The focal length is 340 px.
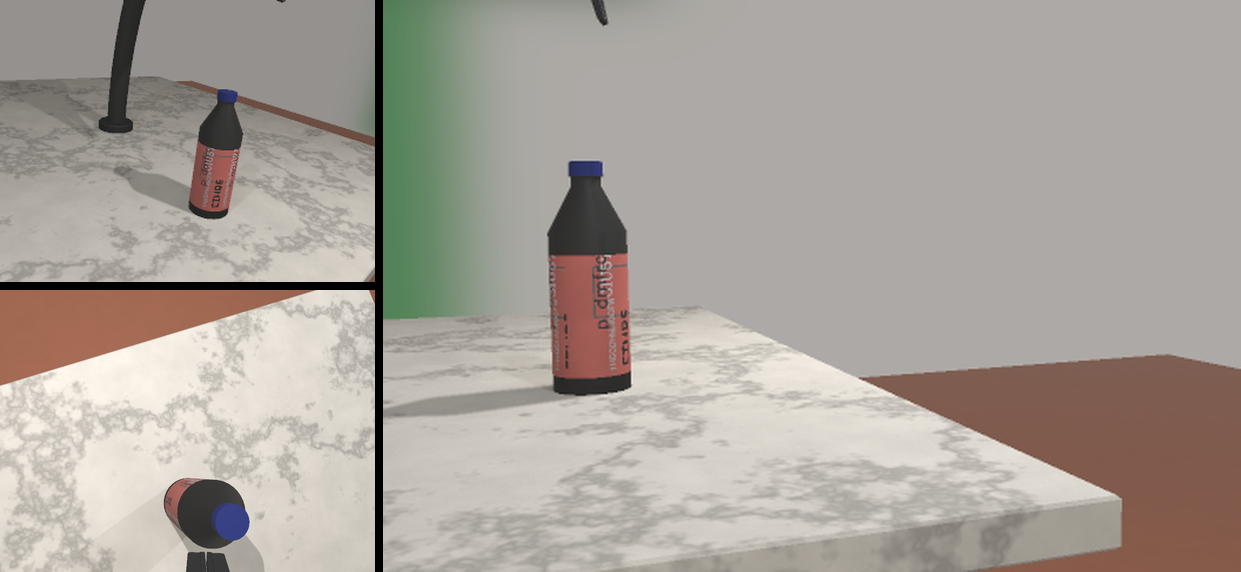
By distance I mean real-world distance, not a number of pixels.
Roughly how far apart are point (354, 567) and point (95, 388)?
46.9 cm

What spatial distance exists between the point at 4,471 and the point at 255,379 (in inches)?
14.85

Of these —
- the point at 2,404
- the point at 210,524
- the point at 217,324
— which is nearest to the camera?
the point at 210,524

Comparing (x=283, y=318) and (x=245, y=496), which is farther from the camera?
(x=283, y=318)

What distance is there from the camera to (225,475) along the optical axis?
0.498 m

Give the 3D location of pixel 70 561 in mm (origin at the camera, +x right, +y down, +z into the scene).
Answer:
(-153, 170, 445)

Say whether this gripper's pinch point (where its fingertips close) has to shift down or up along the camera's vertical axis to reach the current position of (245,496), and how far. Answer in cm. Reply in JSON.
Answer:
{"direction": "down", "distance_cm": 4.2}

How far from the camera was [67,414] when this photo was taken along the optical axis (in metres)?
0.467

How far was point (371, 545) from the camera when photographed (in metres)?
0.527

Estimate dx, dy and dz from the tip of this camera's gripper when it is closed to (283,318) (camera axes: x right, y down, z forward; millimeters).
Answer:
(148, -235, 402)

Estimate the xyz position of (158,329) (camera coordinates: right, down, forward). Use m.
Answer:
(-0.126, -0.432, 1.444)

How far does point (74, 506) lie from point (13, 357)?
3.554 feet

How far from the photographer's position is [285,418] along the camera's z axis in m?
0.527

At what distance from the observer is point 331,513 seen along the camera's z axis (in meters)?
0.522

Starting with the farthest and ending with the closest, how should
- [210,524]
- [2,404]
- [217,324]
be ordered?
[217,324]
[2,404]
[210,524]

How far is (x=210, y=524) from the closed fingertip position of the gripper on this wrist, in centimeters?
16.3

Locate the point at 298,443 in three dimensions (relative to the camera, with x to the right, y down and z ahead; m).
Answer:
(0.171, 0.019, 0.526)

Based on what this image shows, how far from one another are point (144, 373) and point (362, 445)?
0.364 meters

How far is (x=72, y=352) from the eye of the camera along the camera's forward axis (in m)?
1.365

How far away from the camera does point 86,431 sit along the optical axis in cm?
46.9

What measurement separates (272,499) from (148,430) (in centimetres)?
21.0

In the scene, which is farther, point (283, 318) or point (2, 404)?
point (283, 318)

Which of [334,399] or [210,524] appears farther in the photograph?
[334,399]

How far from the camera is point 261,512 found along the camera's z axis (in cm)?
50.1

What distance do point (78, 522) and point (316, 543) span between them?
349 mm

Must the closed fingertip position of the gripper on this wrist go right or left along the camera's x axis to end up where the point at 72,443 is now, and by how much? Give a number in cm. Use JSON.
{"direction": "left", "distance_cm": 16.4}

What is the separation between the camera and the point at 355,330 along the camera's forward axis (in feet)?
1.872
